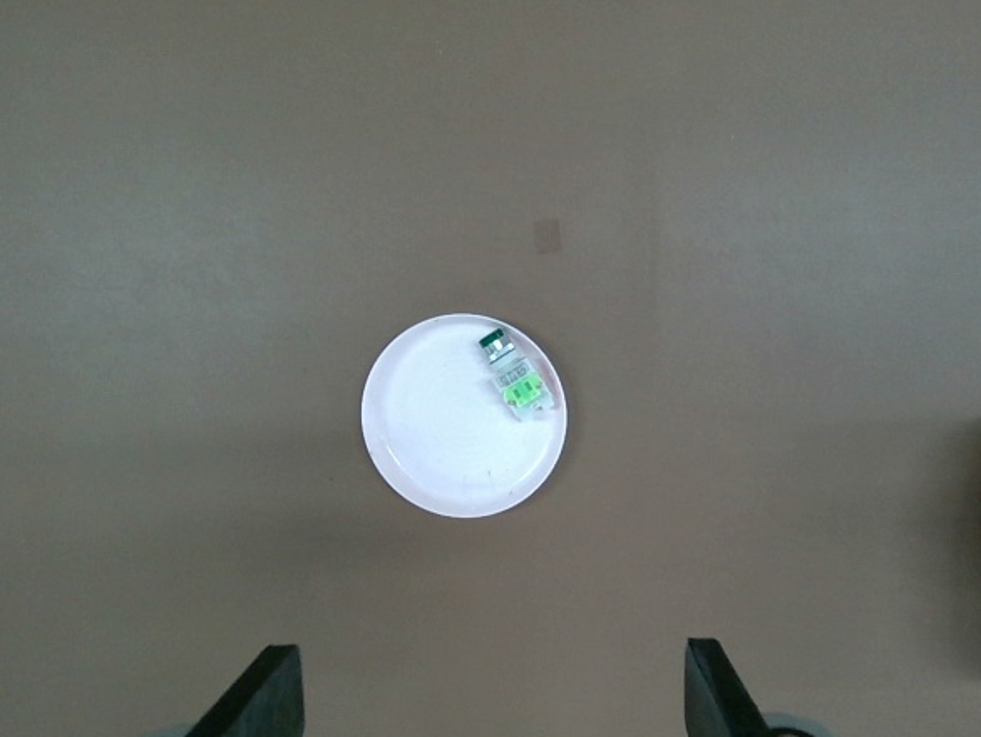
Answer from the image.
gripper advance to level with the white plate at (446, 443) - 43.8 cm.
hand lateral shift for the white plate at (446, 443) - Left 7.6 cm.
